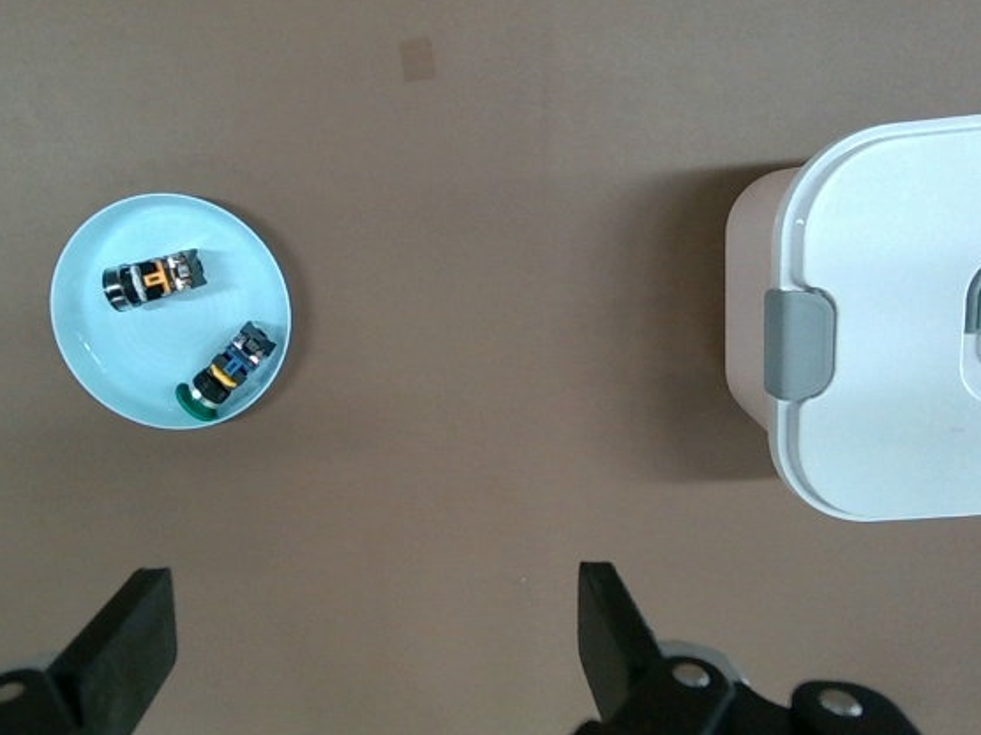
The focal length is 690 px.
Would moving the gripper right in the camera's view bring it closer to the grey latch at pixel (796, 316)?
yes
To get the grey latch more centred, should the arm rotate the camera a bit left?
no
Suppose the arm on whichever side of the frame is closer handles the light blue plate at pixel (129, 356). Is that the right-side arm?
no
